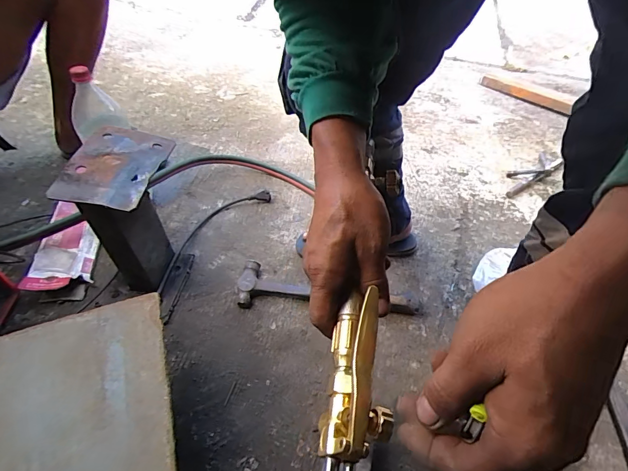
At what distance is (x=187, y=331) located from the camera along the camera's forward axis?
66.9 cm

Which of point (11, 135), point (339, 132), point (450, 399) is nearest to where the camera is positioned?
point (450, 399)

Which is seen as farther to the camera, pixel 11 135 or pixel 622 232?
pixel 11 135

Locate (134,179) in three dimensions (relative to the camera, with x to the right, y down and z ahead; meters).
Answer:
(-0.273, -0.086, 0.566)

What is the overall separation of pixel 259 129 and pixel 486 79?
3.924 ft

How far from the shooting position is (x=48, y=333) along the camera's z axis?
20.07 inches

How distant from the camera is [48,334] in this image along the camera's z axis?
50.9 cm

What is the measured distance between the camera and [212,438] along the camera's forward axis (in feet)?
1.84

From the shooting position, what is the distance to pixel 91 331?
514mm

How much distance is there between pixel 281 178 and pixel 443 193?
43.7 centimetres

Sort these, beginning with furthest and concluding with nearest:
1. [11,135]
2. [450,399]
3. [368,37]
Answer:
[11,135], [368,37], [450,399]

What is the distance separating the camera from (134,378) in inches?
18.31

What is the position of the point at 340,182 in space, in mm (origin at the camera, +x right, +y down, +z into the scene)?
(21, -42, 295)

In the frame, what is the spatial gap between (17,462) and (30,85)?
4.874ft

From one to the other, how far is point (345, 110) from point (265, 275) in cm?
49.0

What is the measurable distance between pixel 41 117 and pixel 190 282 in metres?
0.98

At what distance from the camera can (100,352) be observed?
0.49 metres

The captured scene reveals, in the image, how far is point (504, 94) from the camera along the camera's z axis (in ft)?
5.37

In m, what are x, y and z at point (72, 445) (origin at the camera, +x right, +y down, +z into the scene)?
(-0.275, 0.240, 0.425)

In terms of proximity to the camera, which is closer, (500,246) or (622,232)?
(622,232)

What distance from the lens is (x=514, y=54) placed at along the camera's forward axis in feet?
7.42

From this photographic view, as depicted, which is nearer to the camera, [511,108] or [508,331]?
[508,331]

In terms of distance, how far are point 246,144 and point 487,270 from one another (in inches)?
30.57
